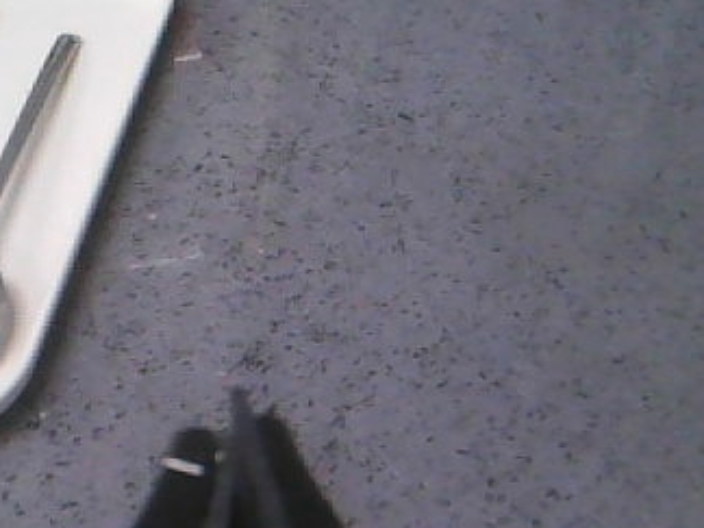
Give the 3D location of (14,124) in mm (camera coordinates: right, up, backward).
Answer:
(-120, 49, -368)

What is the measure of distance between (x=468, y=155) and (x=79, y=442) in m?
0.18

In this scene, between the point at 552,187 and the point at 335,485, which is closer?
the point at 335,485

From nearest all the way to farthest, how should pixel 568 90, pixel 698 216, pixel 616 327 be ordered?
pixel 616 327
pixel 698 216
pixel 568 90

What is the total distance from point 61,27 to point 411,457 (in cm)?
23.6

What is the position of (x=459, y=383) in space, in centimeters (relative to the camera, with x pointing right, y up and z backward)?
(2.9, -3.3, -30.7)

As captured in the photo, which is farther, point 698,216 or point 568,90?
point 568,90

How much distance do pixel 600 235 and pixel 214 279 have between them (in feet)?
0.42

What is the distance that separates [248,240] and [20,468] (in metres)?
0.11

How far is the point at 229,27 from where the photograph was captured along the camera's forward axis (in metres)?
0.43

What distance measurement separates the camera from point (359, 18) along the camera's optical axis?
17.54 inches

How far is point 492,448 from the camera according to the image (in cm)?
29.3

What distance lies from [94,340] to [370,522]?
0.10 meters

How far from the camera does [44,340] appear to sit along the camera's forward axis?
303mm

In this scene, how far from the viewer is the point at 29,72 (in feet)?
1.29

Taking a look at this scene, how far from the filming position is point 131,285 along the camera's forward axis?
0.32m

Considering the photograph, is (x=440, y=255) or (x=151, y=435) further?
(x=440, y=255)

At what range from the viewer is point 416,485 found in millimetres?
281

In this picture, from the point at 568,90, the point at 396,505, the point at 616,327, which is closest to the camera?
the point at 396,505

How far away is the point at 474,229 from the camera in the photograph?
0.35m

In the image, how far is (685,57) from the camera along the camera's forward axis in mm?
443

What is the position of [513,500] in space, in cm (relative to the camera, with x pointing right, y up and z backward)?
(4.0, -5.9, -28.2)

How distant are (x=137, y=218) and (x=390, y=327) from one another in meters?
0.09
